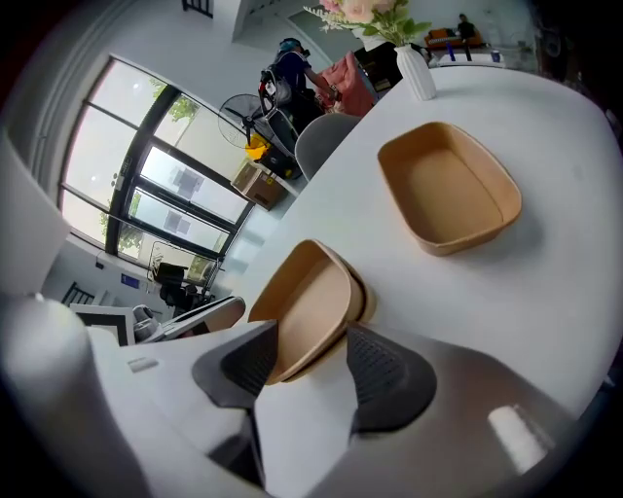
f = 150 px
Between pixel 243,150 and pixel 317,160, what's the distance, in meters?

Approximately 2.769 meters.

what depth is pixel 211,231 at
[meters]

Approximately 2.839 meters.

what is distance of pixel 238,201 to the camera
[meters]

Approximately 2.848 meters.

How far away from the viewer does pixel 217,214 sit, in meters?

Approximately 2.748 meters.

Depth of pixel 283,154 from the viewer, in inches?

Approximately 87.6 inches.

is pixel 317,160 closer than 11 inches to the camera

Nope.

